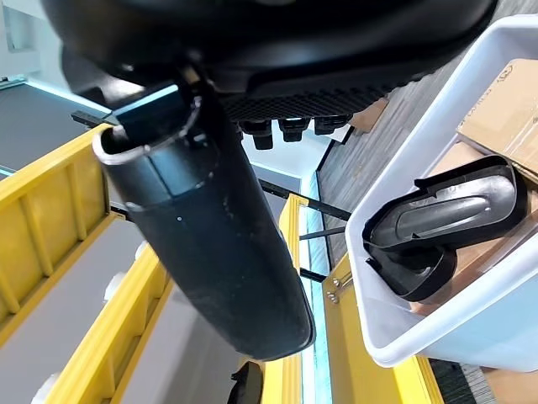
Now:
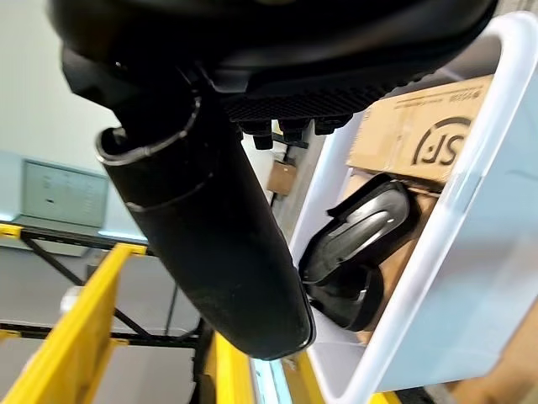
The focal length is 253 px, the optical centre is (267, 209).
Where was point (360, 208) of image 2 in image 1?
[456, 185]
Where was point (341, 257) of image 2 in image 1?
[416, 233]
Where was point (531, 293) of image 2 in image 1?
out of view
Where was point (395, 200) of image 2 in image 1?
[501, 189]
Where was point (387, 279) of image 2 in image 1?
[460, 265]
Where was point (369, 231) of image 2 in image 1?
[458, 214]
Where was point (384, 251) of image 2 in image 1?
[468, 239]
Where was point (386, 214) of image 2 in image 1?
[485, 201]
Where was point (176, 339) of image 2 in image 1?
hidden
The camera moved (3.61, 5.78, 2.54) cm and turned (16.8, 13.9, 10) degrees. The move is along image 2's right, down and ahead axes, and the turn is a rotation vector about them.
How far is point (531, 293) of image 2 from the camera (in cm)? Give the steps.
Match in image 1: out of view, so can't triangulate
Depth ≈ 37.1 cm
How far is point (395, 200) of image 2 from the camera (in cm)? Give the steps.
Match in image 1: (501, 189)
Lens distortion: small
Corrected for the turn = (501, 189) rotated by (-16.8, -13.9, -10) degrees = (407, 232)
Parallax in y = 232 - 200 = 32 px
Pixels from centre = 232 - 209 = 23 px
Depth = (focal length × move down - pixels from centre × move ahead) / parallax = (253 × 5.78 - 23 × 2.54) / 32 = (1462.34 - 58.42) / 32 = 1403.92 / 32 = 43.9 cm
